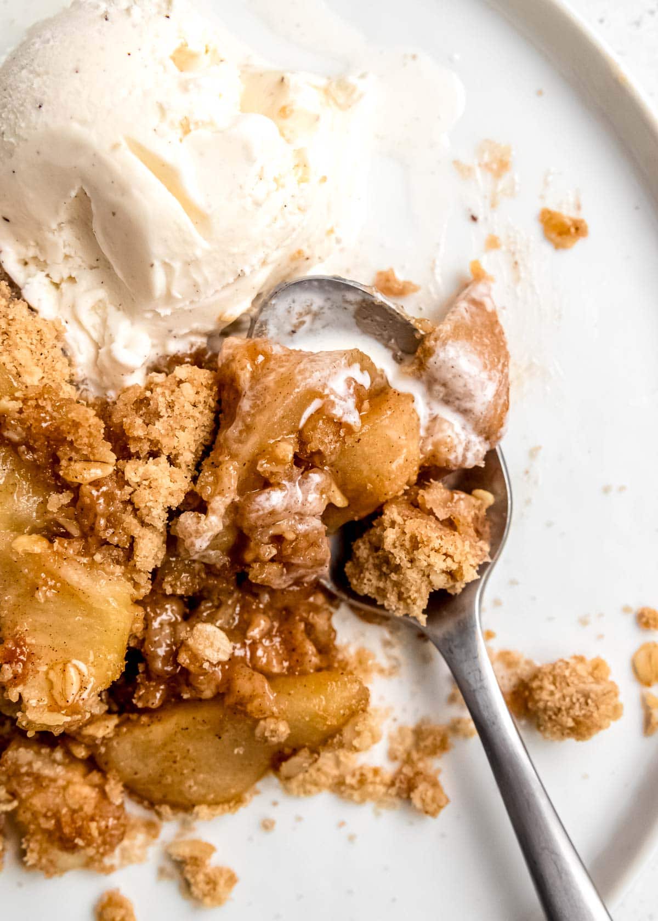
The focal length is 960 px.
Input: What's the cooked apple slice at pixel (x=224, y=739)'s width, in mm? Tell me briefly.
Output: Close to 16 millimeters.
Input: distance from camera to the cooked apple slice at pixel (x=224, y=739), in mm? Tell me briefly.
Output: Somewhere near 158 millimeters.
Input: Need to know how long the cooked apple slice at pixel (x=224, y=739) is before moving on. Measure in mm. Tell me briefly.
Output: 45 millimeters or so.
